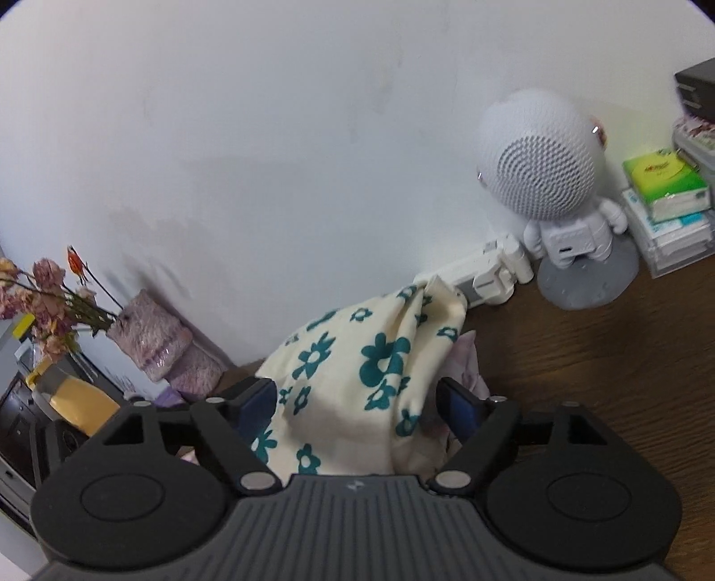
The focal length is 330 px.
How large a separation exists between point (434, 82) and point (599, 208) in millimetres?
140

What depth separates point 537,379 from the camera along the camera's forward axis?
0.551 feet

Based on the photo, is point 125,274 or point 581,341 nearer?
point 581,341

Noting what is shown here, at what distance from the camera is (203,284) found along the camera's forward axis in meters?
0.483

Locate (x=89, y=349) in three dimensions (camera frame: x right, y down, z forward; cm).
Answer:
(-197.3, 35.0, 180.8)

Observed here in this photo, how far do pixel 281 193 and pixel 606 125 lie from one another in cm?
29.4

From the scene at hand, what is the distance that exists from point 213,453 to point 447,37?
0.254 metres

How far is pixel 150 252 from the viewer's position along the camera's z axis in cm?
48.6

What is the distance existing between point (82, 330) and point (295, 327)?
50.5 centimetres

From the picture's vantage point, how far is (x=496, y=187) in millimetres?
169

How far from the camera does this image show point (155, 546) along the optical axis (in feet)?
0.105

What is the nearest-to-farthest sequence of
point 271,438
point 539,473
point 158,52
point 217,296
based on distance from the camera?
1. point 539,473
2. point 271,438
3. point 158,52
4. point 217,296

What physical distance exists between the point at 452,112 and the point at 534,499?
0.236 m

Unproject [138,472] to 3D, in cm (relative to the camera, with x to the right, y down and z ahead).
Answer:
(-4.2, 3.3, 4.7)

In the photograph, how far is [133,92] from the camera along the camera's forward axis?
0.271m

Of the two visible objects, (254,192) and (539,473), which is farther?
(254,192)

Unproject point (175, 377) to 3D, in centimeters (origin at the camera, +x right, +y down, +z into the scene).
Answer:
(-36.2, 14.8, 56.9)

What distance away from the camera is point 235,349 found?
585 millimetres

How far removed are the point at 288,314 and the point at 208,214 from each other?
171mm

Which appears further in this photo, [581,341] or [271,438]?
[581,341]

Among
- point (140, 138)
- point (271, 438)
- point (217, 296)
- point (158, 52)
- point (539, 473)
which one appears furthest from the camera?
point (217, 296)

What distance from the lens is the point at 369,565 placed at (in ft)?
0.114

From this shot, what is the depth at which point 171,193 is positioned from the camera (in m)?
0.368
